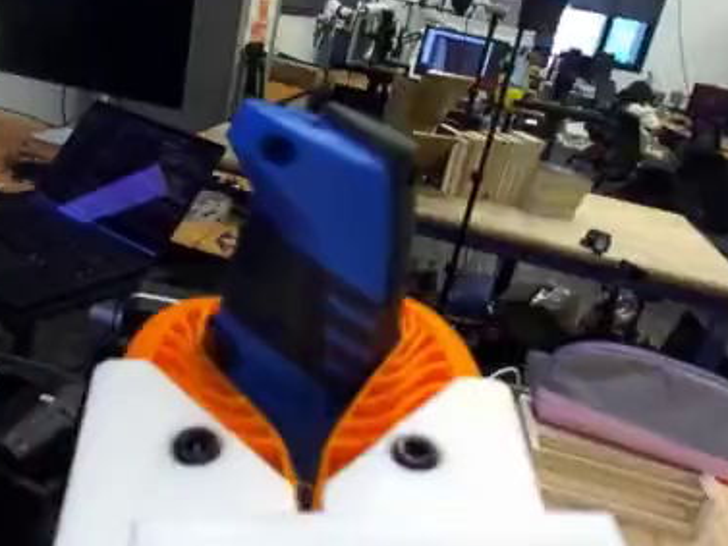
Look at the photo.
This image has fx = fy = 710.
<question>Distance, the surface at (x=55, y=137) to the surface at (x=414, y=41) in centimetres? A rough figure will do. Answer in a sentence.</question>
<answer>distance from the surface at (x=55, y=137) to the surface at (x=414, y=41) is roughly 344 cm</answer>
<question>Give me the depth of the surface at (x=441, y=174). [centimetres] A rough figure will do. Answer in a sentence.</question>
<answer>From where the picture was taken, the surface at (x=441, y=174) is about 222 cm away.</answer>
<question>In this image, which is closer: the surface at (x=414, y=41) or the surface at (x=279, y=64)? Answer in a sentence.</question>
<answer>Between the surface at (x=279, y=64) and the surface at (x=414, y=41), the nearer to the camera turns out to be the surface at (x=279, y=64).</answer>
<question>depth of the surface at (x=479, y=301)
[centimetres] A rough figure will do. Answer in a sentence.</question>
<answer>Along the camera's viewing axis, the surface at (x=479, y=301) is 293 cm out.</answer>
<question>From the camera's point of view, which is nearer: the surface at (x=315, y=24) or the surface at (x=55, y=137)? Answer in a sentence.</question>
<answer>In the depth comparison of the surface at (x=315, y=24) and the surface at (x=55, y=137), the closer one is the surface at (x=55, y=137).</answer>
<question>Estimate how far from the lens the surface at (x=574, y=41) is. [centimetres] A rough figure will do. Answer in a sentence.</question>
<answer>The range from the camera to the surface at (x=574, y=41) is 587 cm.</answer>
